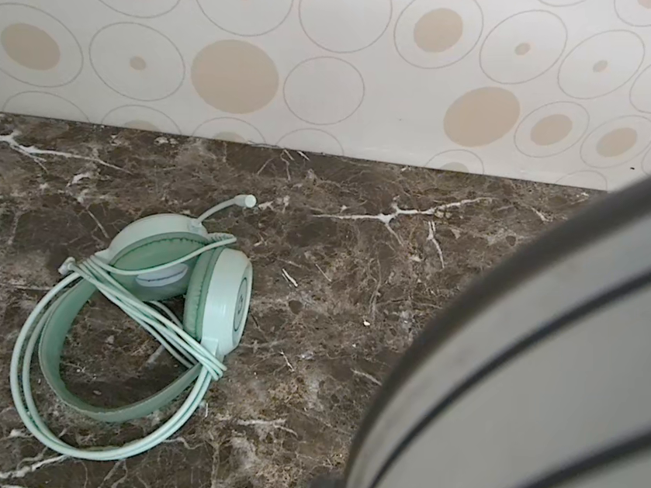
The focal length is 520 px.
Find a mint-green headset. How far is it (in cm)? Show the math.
Pixel: (163, 259)
Edge pixels: (64, 264), (224, 370)
Size in the image = √((224 - 64)² + (370 - 264)²) = 192 px
Actual size ≈ 19.1 cm
Distance from the camera = focal length · actual size / size in the image = 520 · 19.1 / 192 = 51.7 cm
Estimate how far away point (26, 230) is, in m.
0.565
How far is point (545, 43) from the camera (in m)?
0.631
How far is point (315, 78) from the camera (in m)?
0.650
